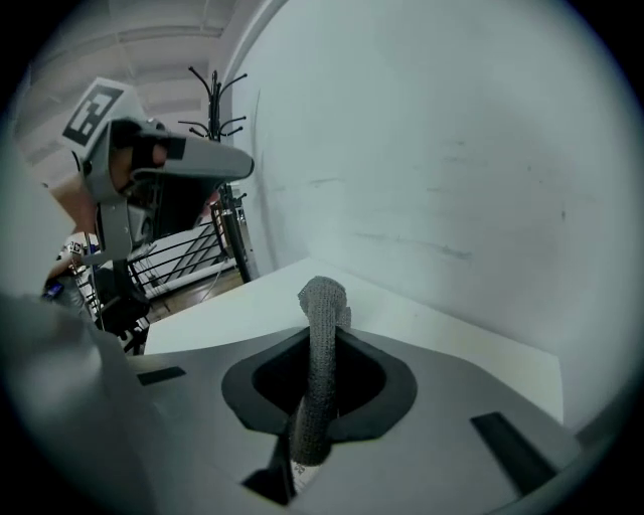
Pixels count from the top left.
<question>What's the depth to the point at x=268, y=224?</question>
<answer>In this image, the depth of the point at x=268, y=224 is roughly 0.863 m.</answer>
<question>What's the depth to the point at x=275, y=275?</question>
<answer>In this image, the depth of the point at x=275, y=275 is roughly 0.510 m.</answer>
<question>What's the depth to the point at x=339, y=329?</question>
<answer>In this image, the depth of the point at x=339, y=329 is roughly 0.093 m.</answer>
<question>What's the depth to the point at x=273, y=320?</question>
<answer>In this image, the depth of the point at x=273, y=320 is roughly 0.322 m.</answer>
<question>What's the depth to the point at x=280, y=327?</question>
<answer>In this image, the depth of the point at x=280, y=327 is roughly 0.303 m.</answer>
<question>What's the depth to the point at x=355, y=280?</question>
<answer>In this image, the depth of the point at x=355, y=280 is roughly 0.438 m.</answer>
